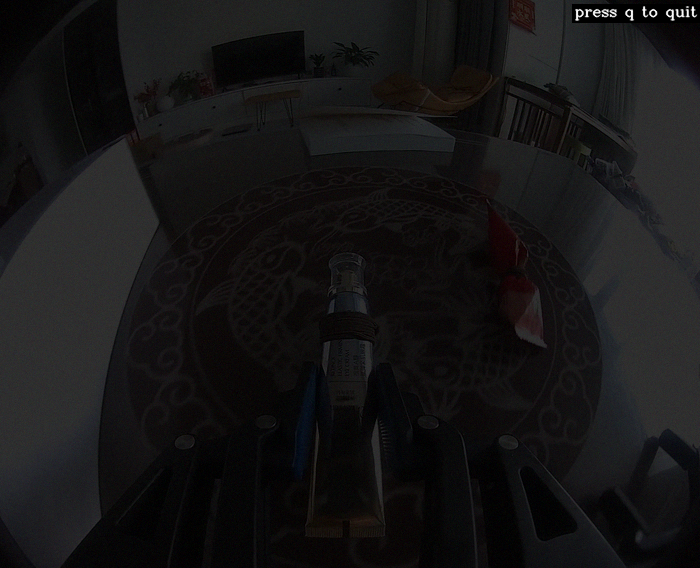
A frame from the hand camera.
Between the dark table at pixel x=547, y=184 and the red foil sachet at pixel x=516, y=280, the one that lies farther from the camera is the dark table.
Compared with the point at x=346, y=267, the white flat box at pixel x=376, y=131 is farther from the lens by 6 in.
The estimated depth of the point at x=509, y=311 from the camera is 5 in.
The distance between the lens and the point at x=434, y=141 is 12 in.
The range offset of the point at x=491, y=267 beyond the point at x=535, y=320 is 2 in.
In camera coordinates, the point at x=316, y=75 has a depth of 76 in.
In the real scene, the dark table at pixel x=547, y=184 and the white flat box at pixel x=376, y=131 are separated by 11 in, point to point.
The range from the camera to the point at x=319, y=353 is 5 in.
